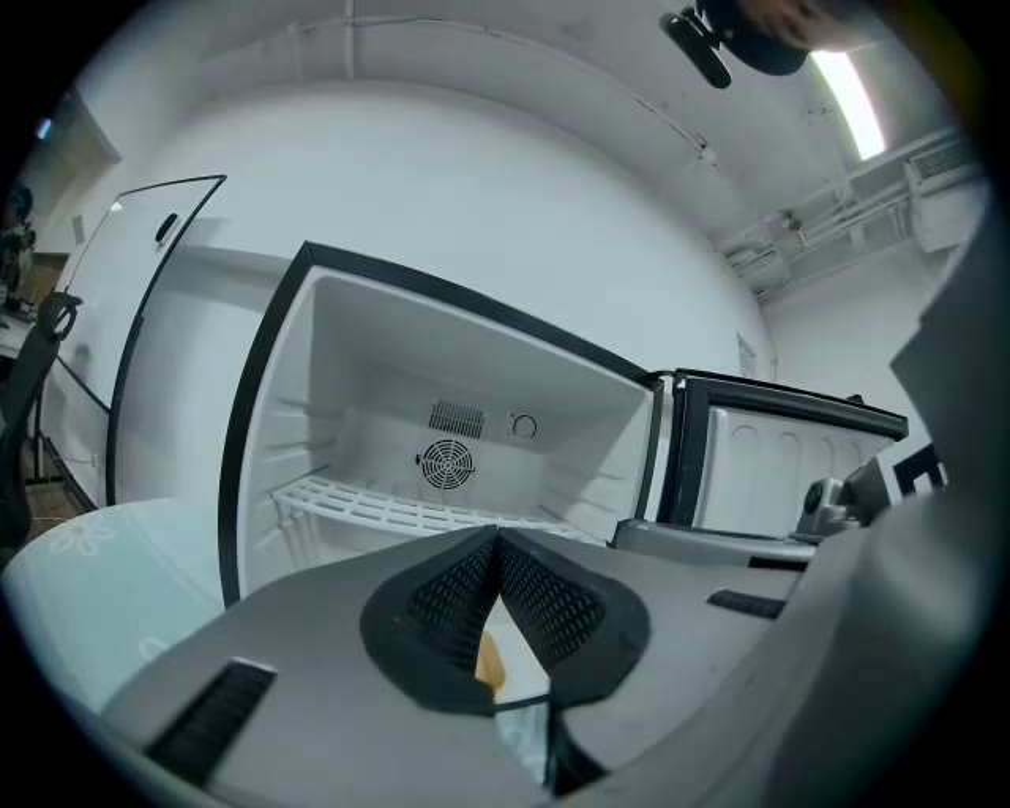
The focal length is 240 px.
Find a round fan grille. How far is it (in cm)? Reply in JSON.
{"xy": [445, 464], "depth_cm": 37.0}
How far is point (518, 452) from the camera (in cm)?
41.7
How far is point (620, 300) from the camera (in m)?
0.742
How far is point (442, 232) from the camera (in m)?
0.579
